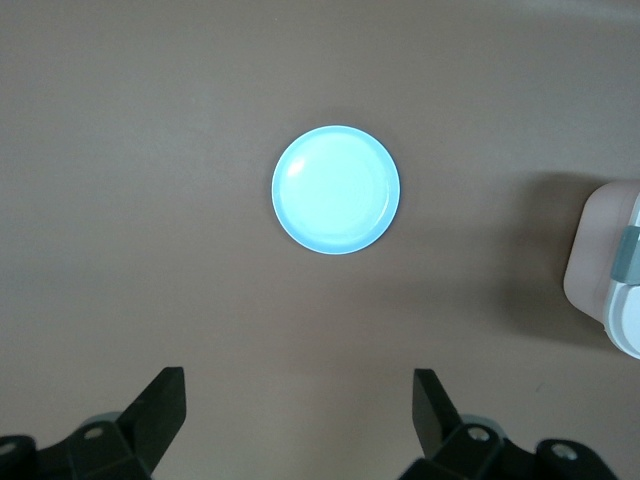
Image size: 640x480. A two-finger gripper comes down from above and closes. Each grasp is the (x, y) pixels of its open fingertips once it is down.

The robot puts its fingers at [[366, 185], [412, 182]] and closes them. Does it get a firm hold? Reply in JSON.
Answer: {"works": true}

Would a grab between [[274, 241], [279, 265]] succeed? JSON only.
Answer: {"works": false, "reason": "misses"}

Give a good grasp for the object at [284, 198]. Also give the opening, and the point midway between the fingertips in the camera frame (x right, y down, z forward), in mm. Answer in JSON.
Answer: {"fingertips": [[372, 187], [406, 188]], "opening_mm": 50, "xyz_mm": [98, -84, 575]}

